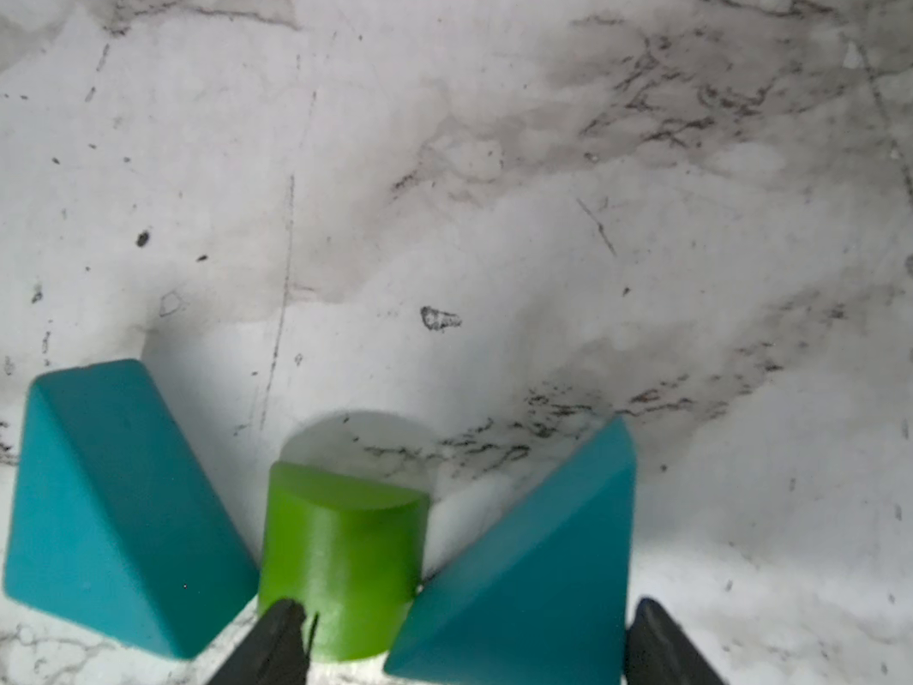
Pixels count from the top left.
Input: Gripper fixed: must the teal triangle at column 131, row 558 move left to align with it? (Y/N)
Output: N
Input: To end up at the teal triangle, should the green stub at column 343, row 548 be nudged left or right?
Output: left
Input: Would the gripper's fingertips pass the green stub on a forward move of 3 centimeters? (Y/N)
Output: Y
